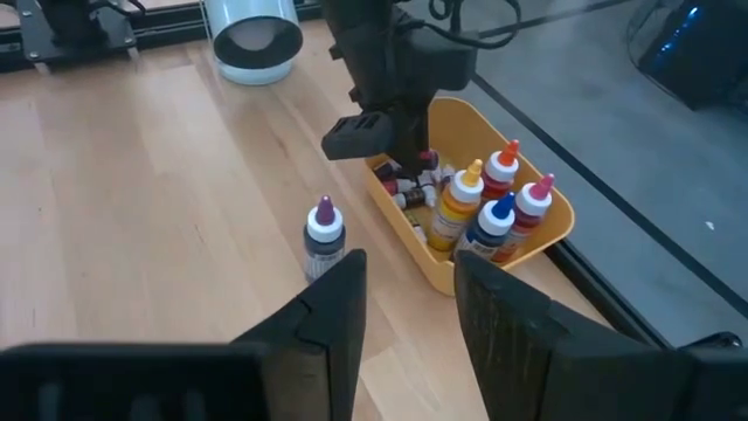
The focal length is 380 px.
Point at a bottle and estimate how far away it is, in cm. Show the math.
Position in the image: (461, 197)
Opposite edges: (442, 195), (473, 214)
Size in pixels = √((473 - 442)² + (214 - 195)²) = 36 px
Actual size ≈ 3.3 cm
Distance = focal length × actual size / size in pixels = 380 × 3.3 / 36 = 34.8 cm
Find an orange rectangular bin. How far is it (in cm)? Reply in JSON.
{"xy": [465, 139], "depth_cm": 44.7}
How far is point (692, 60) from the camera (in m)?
2.321
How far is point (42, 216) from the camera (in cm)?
37.2
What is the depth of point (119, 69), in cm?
51.7
